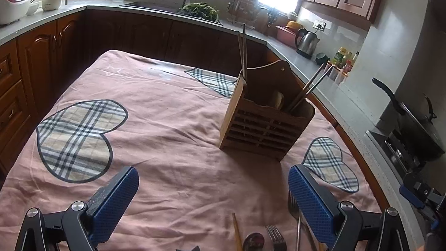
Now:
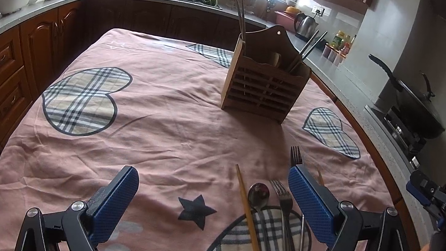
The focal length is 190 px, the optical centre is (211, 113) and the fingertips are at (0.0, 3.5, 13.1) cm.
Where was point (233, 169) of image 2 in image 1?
[229, 218]
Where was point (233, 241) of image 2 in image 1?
out of view
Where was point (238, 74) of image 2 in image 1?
[238, 117]
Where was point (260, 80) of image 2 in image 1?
[260, 122]
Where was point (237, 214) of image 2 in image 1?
out of view
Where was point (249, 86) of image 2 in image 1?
[249, 128]
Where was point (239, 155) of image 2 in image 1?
[236, 201]
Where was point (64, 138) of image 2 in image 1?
[61, 184]
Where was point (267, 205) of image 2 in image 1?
out of view
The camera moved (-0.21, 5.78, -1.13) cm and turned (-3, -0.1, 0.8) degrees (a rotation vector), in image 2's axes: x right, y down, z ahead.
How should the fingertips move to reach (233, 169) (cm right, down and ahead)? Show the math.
Same point in image 1: (229, 218)
Lens distortion: too large to triangulate
Depth ~ 26.4 cm
Right of the camera ~ 3.1 cm
Down from the camera ~ 8.2 cm
From the fingertips = (right, down, depth) - fingertips = (3.1, 8.2, 26.4) - (0.0, 3.5, 13.1) = (3.1, 4.7, 13.3) cm
If I closed now, would that point be between the fingertips? no
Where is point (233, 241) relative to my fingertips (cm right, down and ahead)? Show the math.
Same point in image 1: out of view, so can't triangulate
Depth ~ 17.9 cm
Right of the camera ~ 2.5 cm
Down from the camera ~ 14.7 cm
From the fingertips = (right, down, depth) - fingertips = (2.5, 14.7, 17.9) - (0.0, 3.5, 13.1) = (2.5, 11.2, 4.8) cm
If I closed now, would that point be between the fingertips? no
